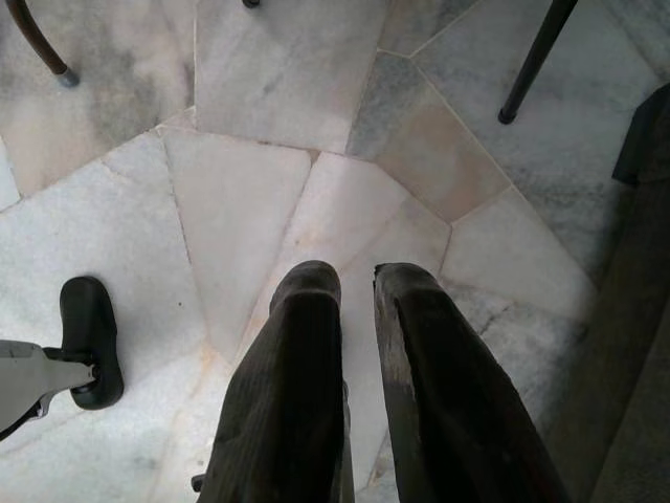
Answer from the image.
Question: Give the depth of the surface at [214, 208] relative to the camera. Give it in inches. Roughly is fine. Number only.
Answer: 26

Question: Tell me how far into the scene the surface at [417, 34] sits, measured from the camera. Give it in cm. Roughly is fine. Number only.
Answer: 66

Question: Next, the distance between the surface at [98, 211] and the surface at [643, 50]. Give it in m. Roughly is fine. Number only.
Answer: 0.89

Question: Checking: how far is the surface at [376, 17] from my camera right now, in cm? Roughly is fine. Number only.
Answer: 66

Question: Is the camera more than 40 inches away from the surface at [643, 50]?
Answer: Nope

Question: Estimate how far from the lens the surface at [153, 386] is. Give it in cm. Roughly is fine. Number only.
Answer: 64

